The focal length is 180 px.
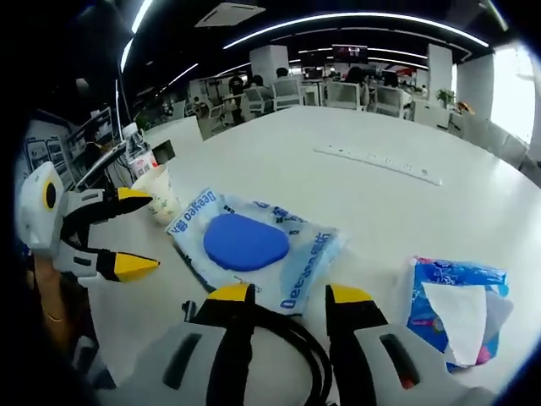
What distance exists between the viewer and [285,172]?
13.11 inches

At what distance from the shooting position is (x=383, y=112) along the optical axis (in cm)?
215.4

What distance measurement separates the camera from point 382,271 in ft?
0.528

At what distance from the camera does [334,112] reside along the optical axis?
0.771 m

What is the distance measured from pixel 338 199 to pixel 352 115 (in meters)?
0.646

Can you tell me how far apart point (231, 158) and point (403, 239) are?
15.95 inches

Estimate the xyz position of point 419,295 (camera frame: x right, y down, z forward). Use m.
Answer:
(0.092, 0.061, 0.085)

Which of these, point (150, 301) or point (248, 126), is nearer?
point (150, 301)

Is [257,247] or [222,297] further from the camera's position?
[257,247]

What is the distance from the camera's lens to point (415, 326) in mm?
76

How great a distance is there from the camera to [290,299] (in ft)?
0.437

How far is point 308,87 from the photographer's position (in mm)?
2588

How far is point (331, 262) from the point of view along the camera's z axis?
18.0 cm

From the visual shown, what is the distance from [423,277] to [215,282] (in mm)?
178

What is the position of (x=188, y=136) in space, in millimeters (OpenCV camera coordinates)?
(-1072, -775, 1679)

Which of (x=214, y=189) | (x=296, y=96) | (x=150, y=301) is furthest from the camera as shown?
(x=296, y=96)

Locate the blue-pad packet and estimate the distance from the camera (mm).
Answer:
(254, 245), 189 mm

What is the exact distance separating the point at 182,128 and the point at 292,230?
6.540 feet
